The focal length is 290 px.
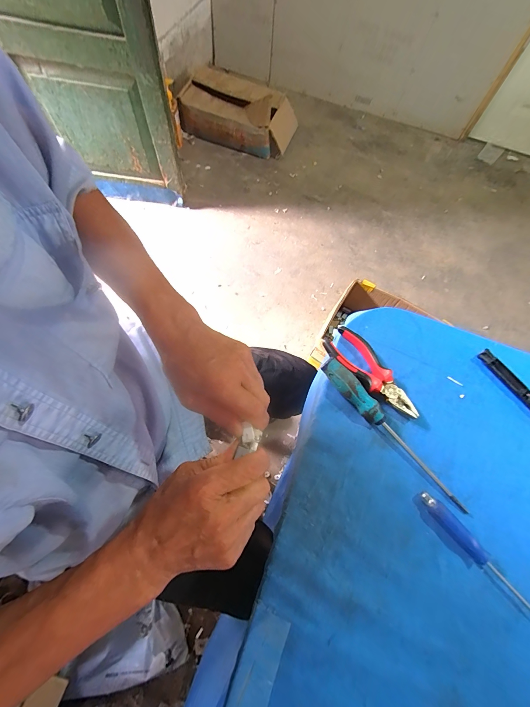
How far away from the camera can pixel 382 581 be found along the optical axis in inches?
12.99

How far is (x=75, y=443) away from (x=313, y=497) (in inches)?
10.64

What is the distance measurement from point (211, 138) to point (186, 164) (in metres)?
0.209

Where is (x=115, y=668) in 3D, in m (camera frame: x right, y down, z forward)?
(-0.365, 0.767, 0.714)

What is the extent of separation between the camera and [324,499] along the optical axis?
360mm

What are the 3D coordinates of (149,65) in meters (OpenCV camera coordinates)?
(-0.351, -0.870, 0.887)

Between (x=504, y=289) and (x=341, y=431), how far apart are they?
1.360 m

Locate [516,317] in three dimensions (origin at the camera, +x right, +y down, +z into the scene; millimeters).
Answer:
(1077, -152, 1254)

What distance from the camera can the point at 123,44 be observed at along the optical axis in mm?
842

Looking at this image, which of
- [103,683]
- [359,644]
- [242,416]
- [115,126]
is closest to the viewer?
[242,416]

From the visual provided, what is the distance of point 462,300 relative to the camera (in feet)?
4.213

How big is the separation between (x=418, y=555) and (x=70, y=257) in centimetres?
48.2

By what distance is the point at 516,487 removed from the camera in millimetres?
382

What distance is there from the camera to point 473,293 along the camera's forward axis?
4.203 ft

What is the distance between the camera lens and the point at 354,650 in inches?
11.98

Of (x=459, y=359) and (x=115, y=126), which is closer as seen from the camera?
(x=459, y=359)

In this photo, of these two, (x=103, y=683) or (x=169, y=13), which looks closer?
(x=103, y=683)

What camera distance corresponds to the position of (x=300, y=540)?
0.342 meters

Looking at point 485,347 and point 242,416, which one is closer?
point 242,416

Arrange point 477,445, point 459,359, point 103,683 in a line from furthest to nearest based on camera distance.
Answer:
1. point 103,683
2. point 459,359
3. point 477,445

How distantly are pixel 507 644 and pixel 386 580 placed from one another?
5.52 inches

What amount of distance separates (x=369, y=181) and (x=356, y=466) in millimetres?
1576

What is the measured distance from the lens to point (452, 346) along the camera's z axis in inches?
17.72
